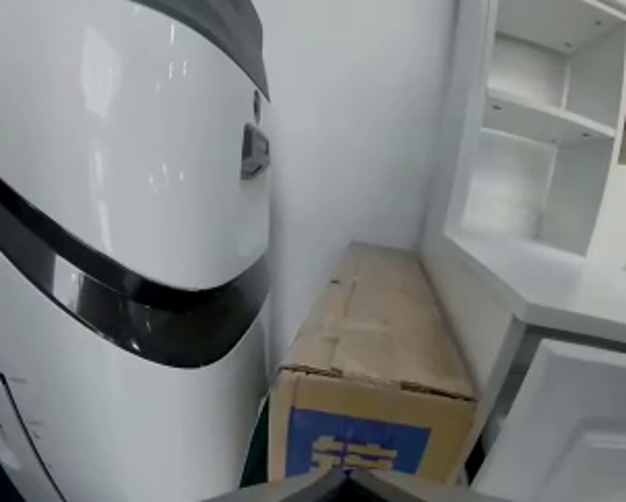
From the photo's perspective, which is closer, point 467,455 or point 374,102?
point 467,455

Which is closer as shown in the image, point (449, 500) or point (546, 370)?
point (449, 500)

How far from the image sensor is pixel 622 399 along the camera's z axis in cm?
15.6

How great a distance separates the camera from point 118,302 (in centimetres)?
29.3

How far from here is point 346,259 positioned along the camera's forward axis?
1.889 ft

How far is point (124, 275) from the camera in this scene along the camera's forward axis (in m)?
0.295

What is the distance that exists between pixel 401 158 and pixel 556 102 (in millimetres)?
412

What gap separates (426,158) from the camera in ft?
2.371

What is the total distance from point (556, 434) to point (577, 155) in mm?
625

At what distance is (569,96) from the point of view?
0.589 metres

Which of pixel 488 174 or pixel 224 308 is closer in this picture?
pixel 224 308

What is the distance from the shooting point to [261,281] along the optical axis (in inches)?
23.24

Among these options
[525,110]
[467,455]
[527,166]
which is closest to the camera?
[467,455]

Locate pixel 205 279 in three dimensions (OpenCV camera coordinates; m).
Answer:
(-0.125, 0.031, 0.359)

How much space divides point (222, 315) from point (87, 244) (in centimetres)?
18.7

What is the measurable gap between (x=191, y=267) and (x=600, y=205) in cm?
66.5

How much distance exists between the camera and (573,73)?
57.1 cm

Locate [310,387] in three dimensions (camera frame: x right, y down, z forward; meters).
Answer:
(-0.003, 0.093, 0.201)

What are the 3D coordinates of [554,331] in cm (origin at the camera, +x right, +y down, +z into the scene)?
(17.0, 5.0, 17.8)

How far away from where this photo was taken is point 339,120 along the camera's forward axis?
2.480 ft

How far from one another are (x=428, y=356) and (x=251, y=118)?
40.0cm

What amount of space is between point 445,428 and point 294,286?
0.688 m

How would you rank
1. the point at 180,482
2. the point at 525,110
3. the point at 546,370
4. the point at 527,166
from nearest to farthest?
the point at 546,370
the point at 180,482
the point at 525,110
the point at 527,166
